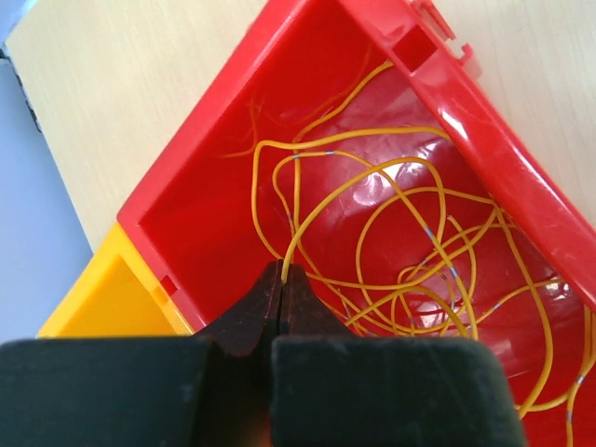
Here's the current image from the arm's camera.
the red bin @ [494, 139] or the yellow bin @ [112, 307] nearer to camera Going with the red bin.
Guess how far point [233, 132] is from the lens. Estimated at 12 centimetres.
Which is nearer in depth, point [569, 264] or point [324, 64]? Closer: point [569, 264]
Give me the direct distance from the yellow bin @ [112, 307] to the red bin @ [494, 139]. Best guess: 19 centimetres.
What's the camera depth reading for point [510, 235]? 14 centimetres or so.
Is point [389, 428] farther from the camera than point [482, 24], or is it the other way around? Point [482, 24], it's more distant.
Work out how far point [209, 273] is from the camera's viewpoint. I'd say 14 centimetres.
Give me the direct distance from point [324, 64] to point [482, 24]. 7 centimetres or so.
